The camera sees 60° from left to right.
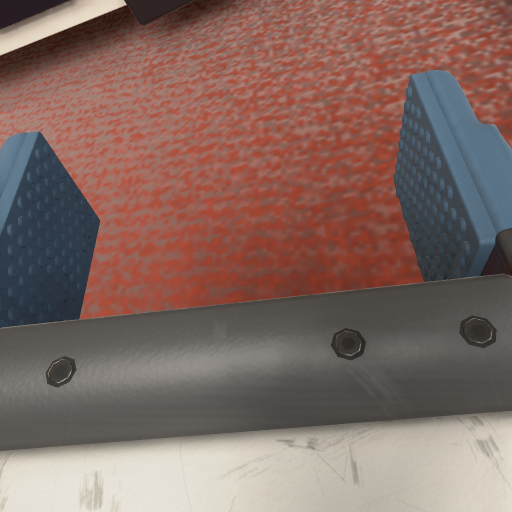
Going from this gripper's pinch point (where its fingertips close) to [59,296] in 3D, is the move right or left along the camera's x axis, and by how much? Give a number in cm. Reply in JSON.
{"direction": "left", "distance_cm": 4.4}

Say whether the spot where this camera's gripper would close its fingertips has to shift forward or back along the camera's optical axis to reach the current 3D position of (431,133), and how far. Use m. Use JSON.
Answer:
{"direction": "back", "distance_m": 0.031}

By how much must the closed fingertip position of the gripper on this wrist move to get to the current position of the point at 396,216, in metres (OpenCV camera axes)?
(0.104, 0.001, 0.178)

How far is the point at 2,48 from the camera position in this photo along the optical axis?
0.543m

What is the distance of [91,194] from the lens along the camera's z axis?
0.434 metres

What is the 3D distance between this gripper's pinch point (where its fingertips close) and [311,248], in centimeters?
19.3

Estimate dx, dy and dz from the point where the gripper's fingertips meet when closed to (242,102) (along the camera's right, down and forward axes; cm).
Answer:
(-0.6, -12.2, 30.8)

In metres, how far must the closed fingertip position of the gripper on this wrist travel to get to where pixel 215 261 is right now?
0.212

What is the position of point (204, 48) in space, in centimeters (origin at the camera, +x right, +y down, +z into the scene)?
(-6.0, -24.2, 51.9)

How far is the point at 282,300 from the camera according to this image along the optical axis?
0.227ft

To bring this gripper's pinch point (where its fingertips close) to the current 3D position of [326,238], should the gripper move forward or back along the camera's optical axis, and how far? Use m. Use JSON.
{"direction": "forward", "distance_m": 0.187}

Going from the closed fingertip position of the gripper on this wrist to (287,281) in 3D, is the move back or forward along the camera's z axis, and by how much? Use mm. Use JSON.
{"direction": "forward", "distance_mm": 178}

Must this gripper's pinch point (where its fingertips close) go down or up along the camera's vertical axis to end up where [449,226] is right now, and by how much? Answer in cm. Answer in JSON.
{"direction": "down", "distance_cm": 2.2}

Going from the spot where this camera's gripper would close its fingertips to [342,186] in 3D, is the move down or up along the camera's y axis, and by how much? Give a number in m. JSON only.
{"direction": "up", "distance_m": 0.024}

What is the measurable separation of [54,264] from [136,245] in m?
0.262

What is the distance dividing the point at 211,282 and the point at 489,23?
32.5 centimetres

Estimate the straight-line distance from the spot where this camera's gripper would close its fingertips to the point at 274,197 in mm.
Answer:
226

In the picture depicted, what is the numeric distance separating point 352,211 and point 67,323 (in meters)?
0.271

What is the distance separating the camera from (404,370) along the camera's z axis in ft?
0.197

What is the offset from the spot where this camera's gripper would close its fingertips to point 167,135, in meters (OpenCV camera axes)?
(-0.082, -0.093, 0.319)
